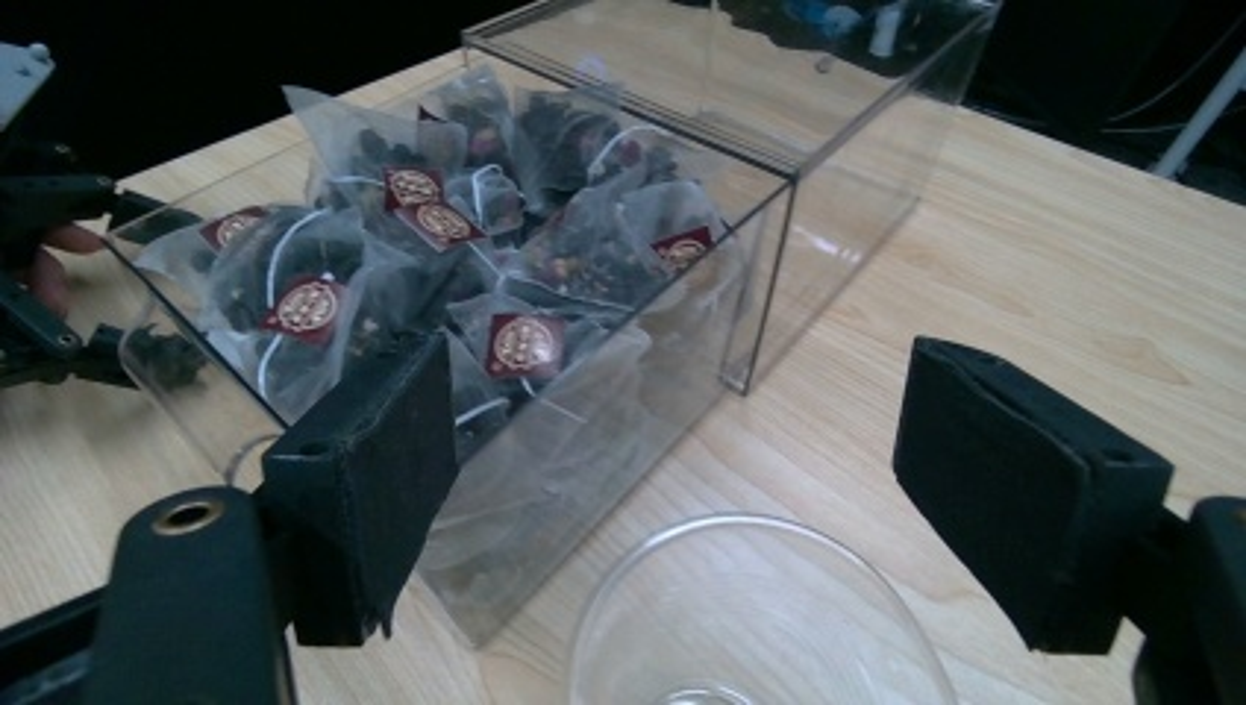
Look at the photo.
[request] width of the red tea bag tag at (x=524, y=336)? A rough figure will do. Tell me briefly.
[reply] I'd say 19 mm.
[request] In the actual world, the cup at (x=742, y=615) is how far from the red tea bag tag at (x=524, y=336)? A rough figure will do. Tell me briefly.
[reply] About 122 mm.
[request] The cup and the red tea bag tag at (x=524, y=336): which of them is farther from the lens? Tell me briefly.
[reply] The cup sits farther back.
